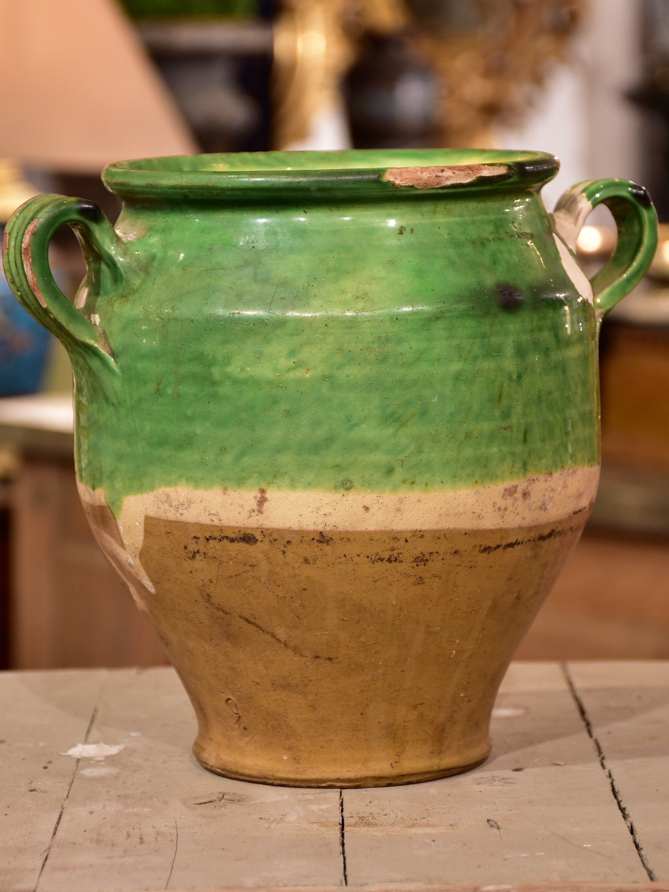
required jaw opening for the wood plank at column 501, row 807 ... 11.4 cm
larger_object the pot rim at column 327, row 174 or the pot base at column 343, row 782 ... the pot rim
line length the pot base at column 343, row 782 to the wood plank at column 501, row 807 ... 7.1 cm
